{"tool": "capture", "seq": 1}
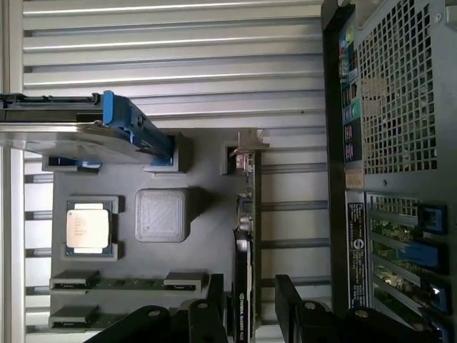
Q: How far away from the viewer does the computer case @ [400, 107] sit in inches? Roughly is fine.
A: roughly 7 in
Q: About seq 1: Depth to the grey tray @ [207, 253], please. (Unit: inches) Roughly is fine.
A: roughly 11 in
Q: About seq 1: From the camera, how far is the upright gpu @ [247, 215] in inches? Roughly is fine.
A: roughly 9 in
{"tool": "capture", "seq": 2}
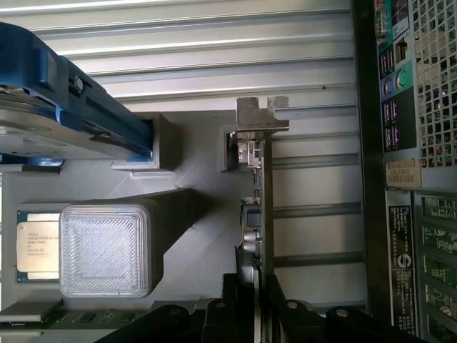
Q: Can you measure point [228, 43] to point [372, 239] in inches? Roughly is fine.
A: roughly 8 in
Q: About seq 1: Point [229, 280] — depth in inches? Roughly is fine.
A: roughly 11 in
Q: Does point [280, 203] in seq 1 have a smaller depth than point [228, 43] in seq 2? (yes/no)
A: no
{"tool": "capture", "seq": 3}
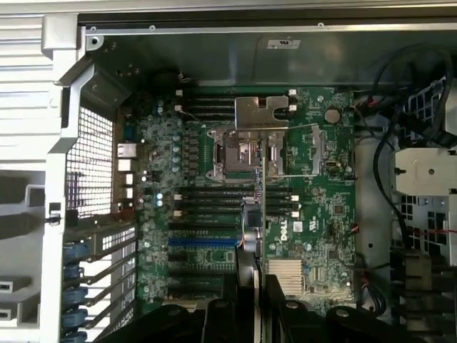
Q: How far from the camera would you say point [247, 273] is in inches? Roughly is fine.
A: roughly 5 in
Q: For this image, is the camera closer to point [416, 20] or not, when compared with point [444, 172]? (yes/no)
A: yes
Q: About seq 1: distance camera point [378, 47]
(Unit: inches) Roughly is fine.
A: roughly 8 in
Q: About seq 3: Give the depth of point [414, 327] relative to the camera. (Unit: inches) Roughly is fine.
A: roughly 11 in
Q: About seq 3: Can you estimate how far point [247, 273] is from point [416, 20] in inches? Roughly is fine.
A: roughly 10 in
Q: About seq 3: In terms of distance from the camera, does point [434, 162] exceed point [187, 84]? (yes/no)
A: no
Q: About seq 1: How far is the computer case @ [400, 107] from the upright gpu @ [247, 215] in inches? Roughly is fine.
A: roughly 5 in
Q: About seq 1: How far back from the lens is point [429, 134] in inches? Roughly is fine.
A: roughly 6 in
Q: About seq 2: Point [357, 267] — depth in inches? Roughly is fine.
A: roughly 9 in
